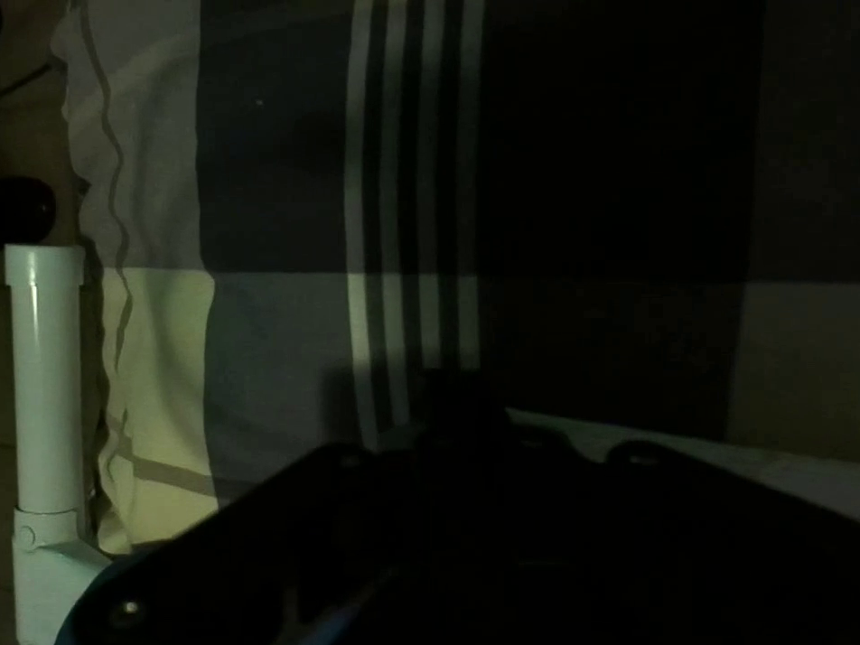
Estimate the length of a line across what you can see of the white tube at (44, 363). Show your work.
Actual size ≈ 12.1 cm
Endpoints: (44, 246), (46, 513)
Apparent size = √((46 - 44)² + (513 - 246)²) = 267 px
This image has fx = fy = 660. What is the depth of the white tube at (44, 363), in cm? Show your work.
Distance from the camera = focal length · actual size / apparent size = 660 · 12.1 / 267 = 29.9 cm
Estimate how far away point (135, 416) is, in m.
0.26
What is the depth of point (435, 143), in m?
0.17
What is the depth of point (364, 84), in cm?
18.0
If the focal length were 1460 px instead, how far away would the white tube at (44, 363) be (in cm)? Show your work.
Distance from the camera = focal length · actual size / apparent size = 1460 · 12.1 / 267 = 66.2 cm
